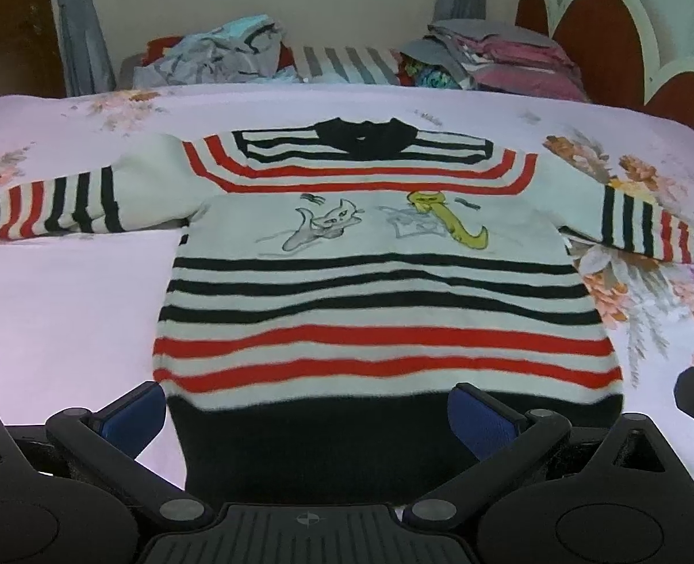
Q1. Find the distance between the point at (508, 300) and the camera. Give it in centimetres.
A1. Approx. 41.7cm.

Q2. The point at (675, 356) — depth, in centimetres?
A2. Approx. 38.3cm.

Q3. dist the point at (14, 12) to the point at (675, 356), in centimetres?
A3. Approx. 249.8cm.

